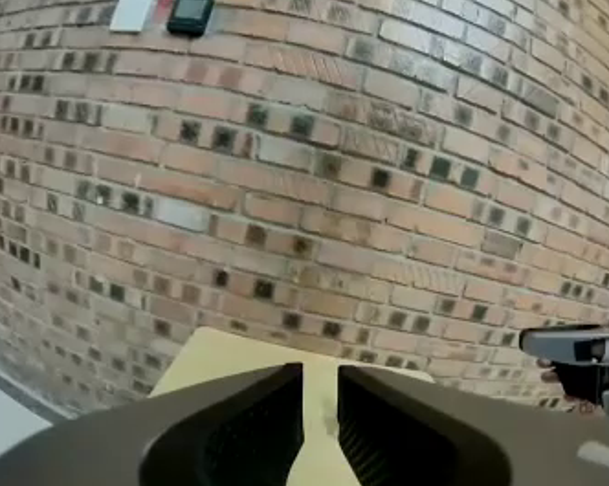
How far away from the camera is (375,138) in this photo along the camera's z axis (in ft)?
1.733

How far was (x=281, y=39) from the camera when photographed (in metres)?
0.481

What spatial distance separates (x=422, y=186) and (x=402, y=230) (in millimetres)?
104

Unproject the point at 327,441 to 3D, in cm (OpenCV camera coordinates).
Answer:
(3.7, 34.0, 41.5)

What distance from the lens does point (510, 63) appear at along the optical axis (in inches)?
18.39

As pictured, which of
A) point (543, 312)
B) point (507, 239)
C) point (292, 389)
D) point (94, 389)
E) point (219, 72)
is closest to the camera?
point (292, 389)

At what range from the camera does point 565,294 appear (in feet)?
1.995

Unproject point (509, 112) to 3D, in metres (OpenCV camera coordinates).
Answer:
(0.458, -0.293, 0.498)

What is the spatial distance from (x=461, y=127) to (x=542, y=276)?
45.8 centimetres

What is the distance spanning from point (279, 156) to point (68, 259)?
0.628 m

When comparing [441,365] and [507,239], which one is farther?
[441,365]

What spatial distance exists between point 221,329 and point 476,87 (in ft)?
2.657

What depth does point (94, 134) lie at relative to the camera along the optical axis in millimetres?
537

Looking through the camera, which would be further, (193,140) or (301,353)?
(301,353)

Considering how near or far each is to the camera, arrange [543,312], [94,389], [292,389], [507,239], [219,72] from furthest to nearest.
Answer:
[94,389] > [543,312] > [507,239] > [219,72] > [292,389]

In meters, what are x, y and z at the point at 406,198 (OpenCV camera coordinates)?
(0.215, -0.093, 0.559)

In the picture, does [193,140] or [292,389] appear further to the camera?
[193,140]

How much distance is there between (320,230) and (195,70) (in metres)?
0.429

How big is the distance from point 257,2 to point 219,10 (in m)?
0.083

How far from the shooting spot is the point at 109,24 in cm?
46.8

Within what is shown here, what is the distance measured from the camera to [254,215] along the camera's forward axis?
57.7 cm

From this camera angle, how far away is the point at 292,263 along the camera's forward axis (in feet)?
1.975

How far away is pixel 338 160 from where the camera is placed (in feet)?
1.781
